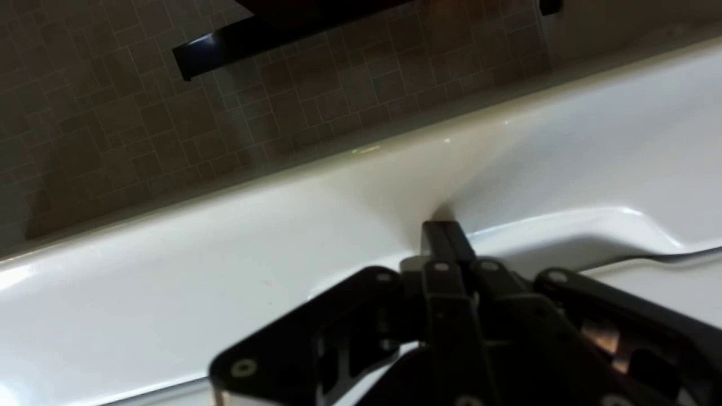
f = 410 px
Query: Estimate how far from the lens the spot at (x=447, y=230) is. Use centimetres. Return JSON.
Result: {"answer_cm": 15.6}
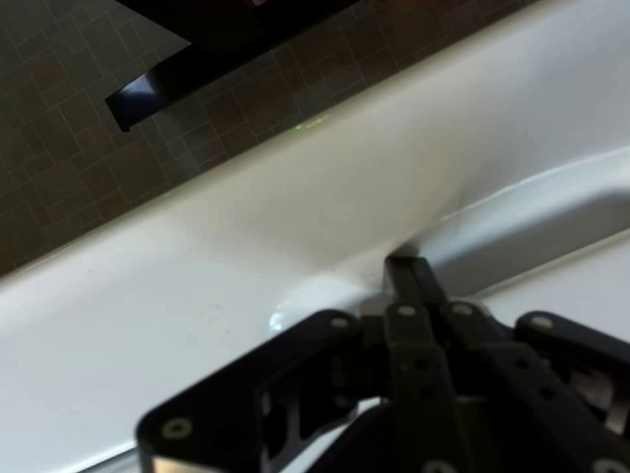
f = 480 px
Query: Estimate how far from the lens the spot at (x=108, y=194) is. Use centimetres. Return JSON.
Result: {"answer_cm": 116.0}
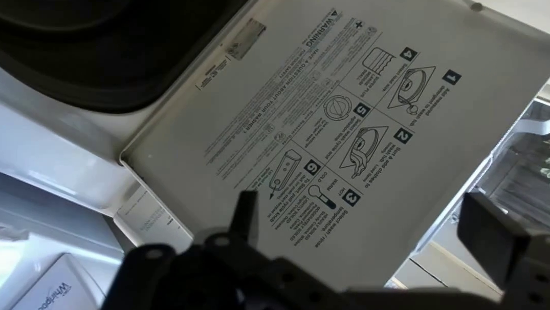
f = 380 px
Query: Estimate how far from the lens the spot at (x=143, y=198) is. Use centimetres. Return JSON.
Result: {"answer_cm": 65.6}
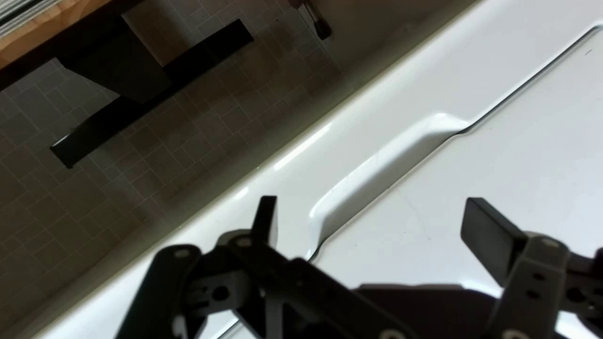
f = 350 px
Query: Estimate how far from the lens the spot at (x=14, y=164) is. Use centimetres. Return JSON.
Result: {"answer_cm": 102.1}
